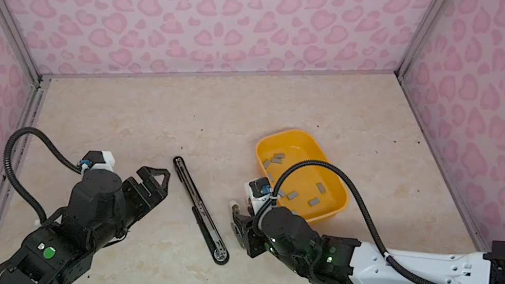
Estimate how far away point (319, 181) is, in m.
0.982
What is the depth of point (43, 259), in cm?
50.1
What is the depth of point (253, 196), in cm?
73.3
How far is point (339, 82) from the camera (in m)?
1.221
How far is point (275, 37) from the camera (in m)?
1.167
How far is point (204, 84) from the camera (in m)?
1.215
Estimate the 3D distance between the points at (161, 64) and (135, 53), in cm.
9.4
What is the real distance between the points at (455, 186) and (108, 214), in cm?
94.6
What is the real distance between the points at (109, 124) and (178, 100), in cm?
21.8
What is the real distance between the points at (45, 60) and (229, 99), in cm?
60.1
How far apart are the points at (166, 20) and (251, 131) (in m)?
0.403
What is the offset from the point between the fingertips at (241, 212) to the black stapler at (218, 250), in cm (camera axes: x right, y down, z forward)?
-4.9, 8.9, 2.1
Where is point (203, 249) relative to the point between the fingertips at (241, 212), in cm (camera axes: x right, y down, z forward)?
-8.2, 9.5, 4.4
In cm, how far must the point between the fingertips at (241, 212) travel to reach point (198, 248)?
14.0
